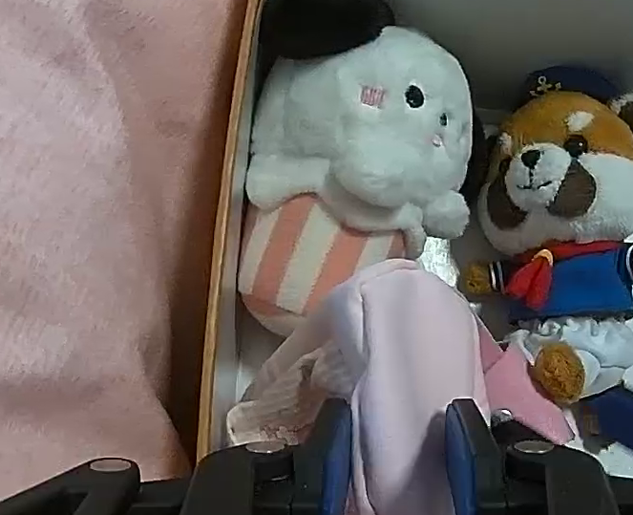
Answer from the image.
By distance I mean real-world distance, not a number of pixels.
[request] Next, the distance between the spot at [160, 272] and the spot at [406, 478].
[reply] 80 mm
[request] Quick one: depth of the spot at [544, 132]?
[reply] 249 mm
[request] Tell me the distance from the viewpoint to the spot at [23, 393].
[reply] 143 mm
